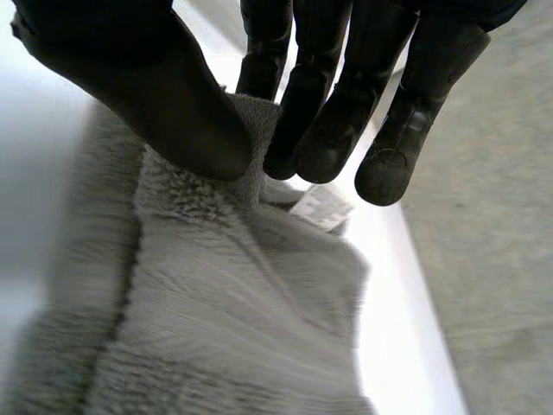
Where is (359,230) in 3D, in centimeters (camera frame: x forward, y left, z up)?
(43.2, -10.8, -3.3)

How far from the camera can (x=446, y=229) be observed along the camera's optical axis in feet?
2.020

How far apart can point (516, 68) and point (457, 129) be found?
148 mm

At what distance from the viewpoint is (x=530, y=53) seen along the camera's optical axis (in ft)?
2.067

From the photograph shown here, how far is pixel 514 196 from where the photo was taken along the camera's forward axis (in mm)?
566

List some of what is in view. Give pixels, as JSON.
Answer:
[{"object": "small label", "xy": [321, 208]}]

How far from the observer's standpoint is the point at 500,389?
0.494 m

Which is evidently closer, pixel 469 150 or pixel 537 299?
pixel 537 299

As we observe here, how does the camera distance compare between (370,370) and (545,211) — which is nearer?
(370,370)

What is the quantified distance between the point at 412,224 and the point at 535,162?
0.729 ft

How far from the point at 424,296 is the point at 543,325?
16.1 centimetres

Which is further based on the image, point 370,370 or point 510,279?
point 510,279

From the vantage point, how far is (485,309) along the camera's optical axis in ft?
1.765

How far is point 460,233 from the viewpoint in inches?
23.53

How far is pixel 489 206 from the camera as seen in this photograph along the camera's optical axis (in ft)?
1.918

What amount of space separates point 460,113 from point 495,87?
0.074 metres

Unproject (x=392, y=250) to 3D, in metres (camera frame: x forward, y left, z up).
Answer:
(0.520, -0.182, -0.070)

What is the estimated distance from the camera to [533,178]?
55.9 cm
